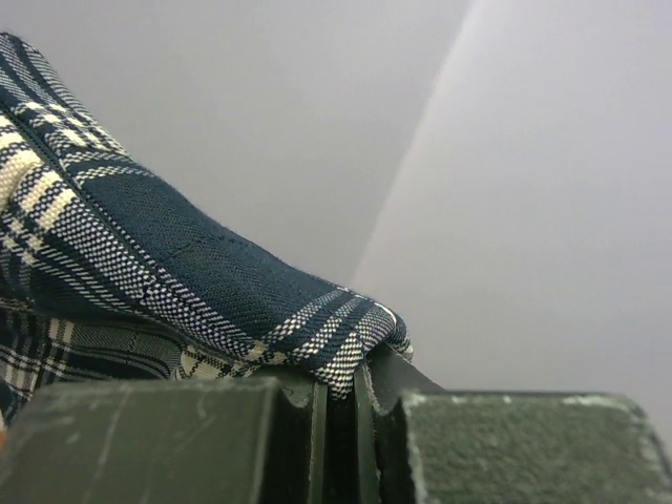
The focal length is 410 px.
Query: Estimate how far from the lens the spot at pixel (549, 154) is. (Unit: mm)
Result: Depth: 452 millimetres.
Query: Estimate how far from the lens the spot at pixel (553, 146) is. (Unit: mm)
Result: Depth: 449 millimetres.
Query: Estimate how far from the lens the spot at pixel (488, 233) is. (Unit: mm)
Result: Depth: 522 millimetres.
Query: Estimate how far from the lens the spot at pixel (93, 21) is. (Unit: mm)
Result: Depth: 382 millimetres.
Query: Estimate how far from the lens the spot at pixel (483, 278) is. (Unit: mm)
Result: Depth: 530 millimetres.
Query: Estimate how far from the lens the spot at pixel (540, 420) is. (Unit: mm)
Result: Depth: 32 millimetres.
